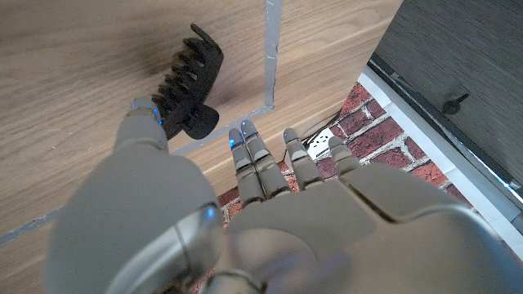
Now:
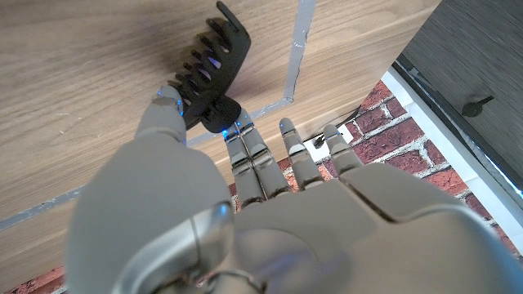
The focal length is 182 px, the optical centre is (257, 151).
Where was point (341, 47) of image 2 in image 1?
[311, 57]
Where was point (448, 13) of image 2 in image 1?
[419, 21]
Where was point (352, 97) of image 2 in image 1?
[332, 101]
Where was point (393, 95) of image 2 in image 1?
[372, 98]
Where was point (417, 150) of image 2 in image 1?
[399, 147]
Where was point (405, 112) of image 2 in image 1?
[385, 112]
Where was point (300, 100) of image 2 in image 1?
[281, 107]
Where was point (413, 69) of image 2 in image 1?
[394, 73]
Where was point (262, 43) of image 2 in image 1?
[237, 57]
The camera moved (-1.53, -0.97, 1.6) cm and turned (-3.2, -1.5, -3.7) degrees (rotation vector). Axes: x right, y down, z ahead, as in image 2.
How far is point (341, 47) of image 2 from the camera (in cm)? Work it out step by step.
Same point in image 1: (311, 57)
Lens distortion: small, but non-square pixels can throw off triangulation
Depth ≈ 22.9 cm
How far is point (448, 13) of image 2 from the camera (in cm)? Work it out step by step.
Same point in image 1: (419, 21)
Lens distortion: small, but non-square pixels can throw off triangulation
Depth ≈ 106.9 cm
